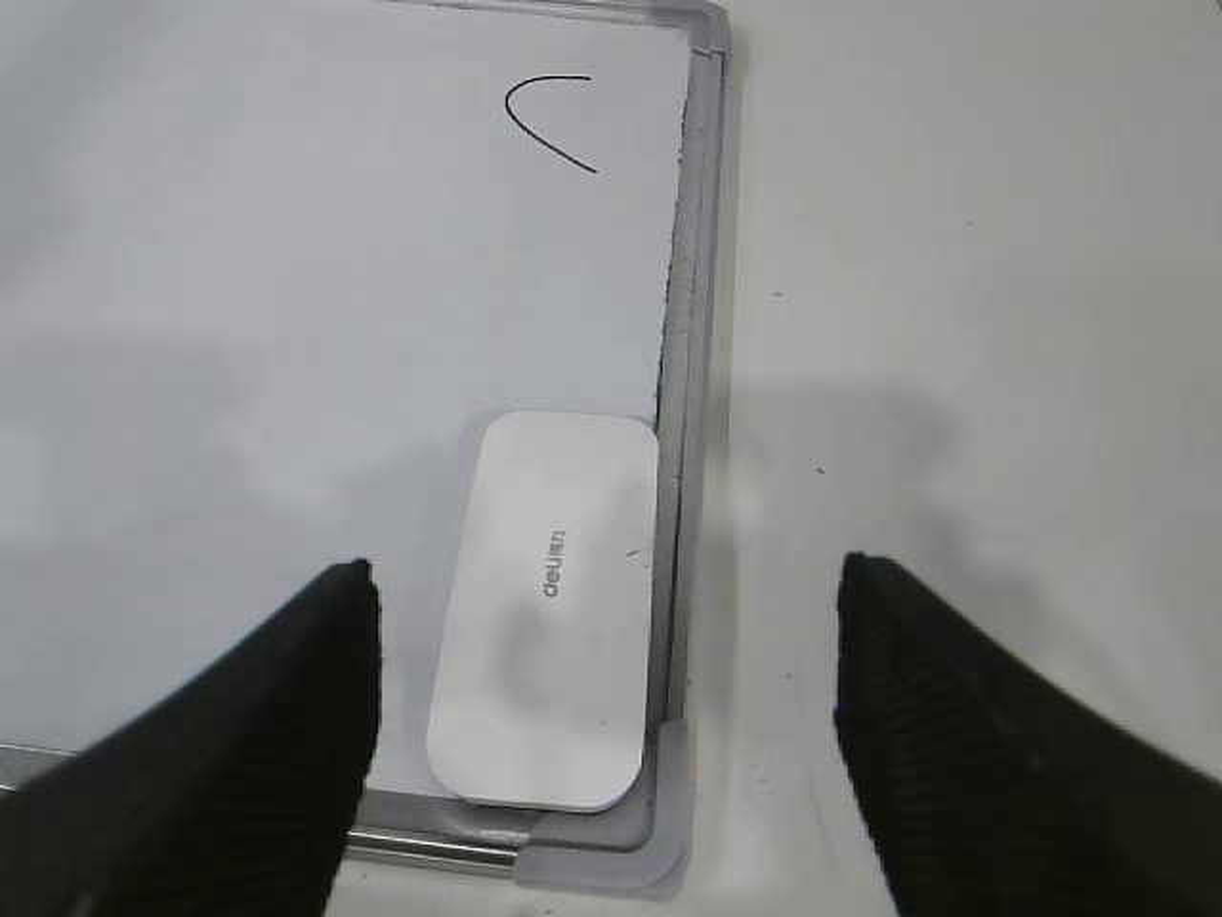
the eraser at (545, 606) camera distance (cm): 27.8
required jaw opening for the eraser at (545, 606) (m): 0.060
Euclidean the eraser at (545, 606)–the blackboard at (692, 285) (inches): 7.1
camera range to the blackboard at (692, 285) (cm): 40.7
